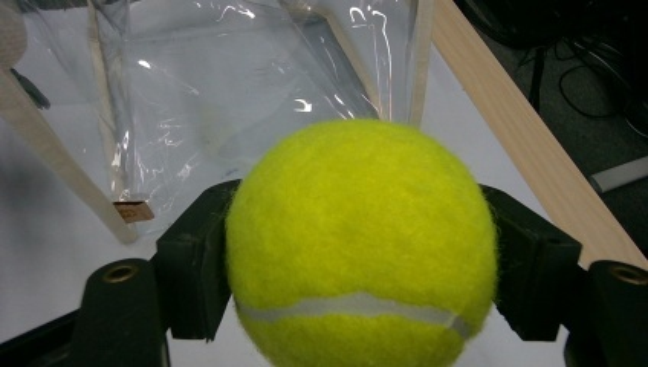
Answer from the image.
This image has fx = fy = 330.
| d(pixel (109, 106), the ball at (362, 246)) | 314 mm |
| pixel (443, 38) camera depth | 427 mm |
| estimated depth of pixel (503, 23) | 1390 mm |
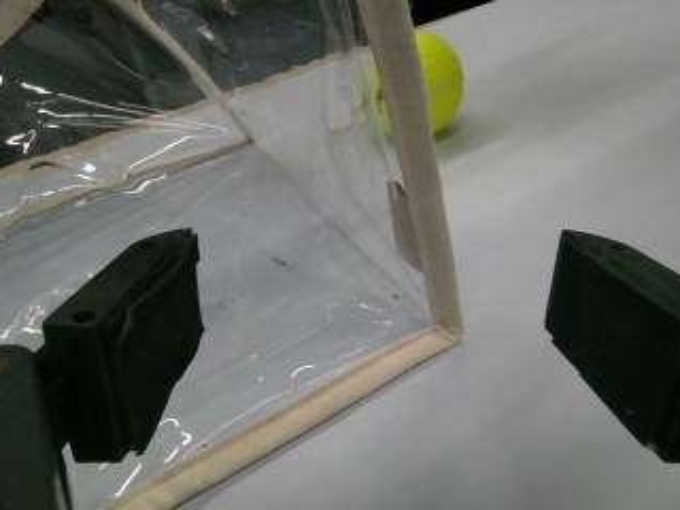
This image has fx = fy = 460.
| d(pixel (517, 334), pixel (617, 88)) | 253 mm |
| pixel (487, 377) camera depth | 160 mm |
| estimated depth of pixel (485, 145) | 291 mm |
